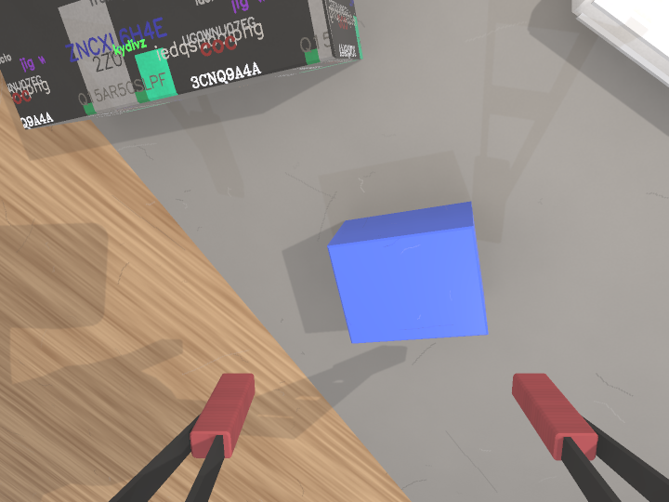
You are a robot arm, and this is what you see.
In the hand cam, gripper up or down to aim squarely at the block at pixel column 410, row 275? Up
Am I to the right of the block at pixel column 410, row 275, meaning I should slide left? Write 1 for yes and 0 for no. 0
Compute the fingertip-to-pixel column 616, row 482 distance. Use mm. 146 millimeters
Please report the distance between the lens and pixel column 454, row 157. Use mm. 173 millimeters
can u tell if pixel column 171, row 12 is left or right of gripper Left
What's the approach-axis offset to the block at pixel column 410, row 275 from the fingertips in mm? 26 millimeters
